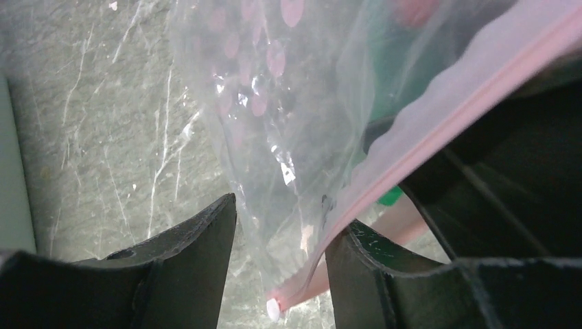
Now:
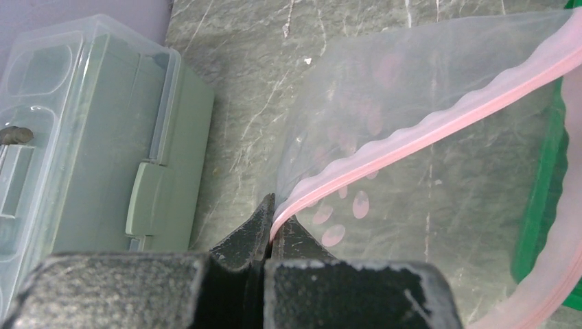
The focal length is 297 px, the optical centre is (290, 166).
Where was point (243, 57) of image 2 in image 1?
[30, 17]
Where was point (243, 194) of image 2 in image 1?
[87, 191]
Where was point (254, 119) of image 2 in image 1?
[71, 96]
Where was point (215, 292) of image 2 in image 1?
on the gripper
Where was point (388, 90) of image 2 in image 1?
[216, 23]
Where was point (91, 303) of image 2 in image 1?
on the gripper
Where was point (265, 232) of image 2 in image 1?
on the gripper
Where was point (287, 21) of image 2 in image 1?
out of view
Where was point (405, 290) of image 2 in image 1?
on the gripper
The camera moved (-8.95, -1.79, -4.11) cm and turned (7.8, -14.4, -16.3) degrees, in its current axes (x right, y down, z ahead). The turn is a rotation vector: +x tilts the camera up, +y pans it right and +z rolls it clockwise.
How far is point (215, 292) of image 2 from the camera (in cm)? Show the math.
Match in image 1: it moves with the camera, so can't triangulate
Depth by eye ≈ 4.0 cm
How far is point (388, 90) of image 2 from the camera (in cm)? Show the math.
Match in image 1: (216, 23)
Lens distortion: small
With the camera's turn undone = (216, 23) rotated by (-7.8, 14.4, 16.3) degrees = (328, 68)
Disparity in x = 328 − 388 = -60 px
Pixels from centre = 328 − 290 = 38 px
Depth = (focal length × move right − pixels from centre × move ahead) ÷ disparity = (297 × (-8.95) − 38 × (-4.11)) ÷ (-60) = (-2658.15 − (-156.18)) ÷ (-60) = -2501.97 ÷ (-60) = 41.7 cm
